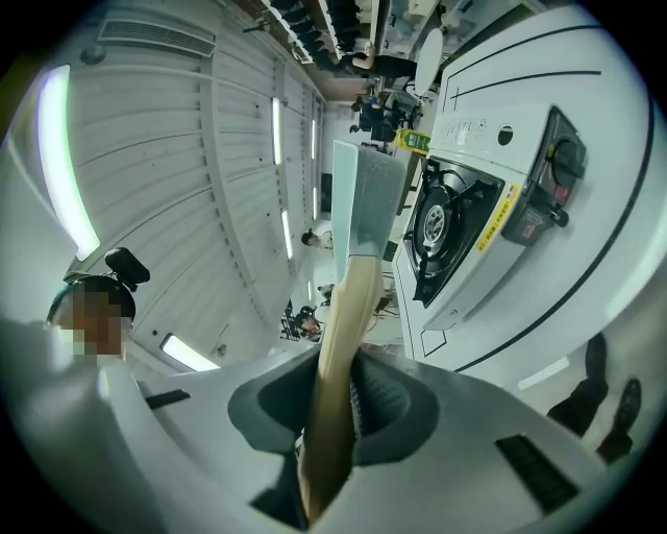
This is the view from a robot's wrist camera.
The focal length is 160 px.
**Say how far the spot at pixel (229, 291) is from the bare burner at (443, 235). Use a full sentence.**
Taking depth into account, the spot at pixel (229, 291) and the bare burner at (443, 235) are 3.18 meters apart.

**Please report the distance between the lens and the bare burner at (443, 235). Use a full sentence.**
From the viewpoint of this photo, the bare burner at (443, 235) is 0.22 meters away.

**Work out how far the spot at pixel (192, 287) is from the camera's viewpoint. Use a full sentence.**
The distance from the camera to the spot at pixel (192, 287) is 1.70 meters.

